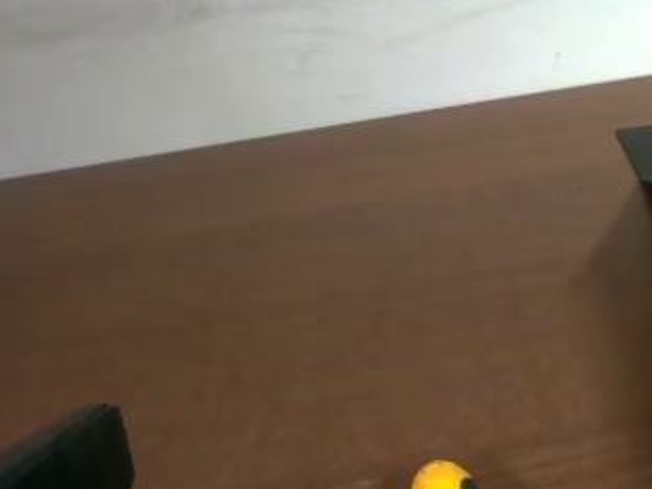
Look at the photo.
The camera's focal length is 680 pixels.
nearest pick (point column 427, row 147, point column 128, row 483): Point column 128, row 483.
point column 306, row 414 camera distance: 13.6 in.
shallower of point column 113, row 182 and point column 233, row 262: Point column 233, row 262.
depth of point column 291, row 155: 23.6 in.
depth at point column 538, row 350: 13.3 in.
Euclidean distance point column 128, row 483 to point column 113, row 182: 21.9 in.
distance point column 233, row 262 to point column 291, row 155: 6.1 in.
